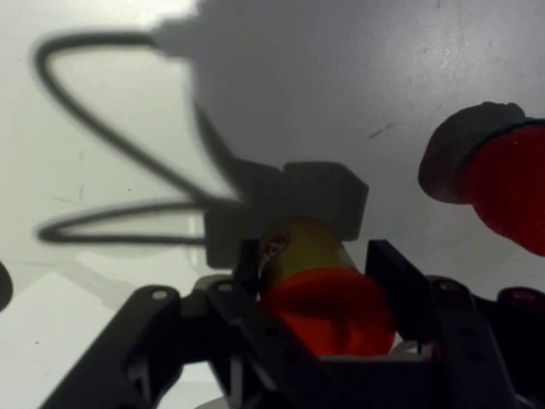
Input: Estimate the camera's range to the point at 24,143. Reply in plain English.
Output: 16.7 cm or so.
Input: i need the depth for the point at 453,196
Reply in plain English.
Output: 19.2 cm from the camera.
Input: Depth to the point at 264,94, please. Reply in plain English.
Output: It's about 16.6 cm away.
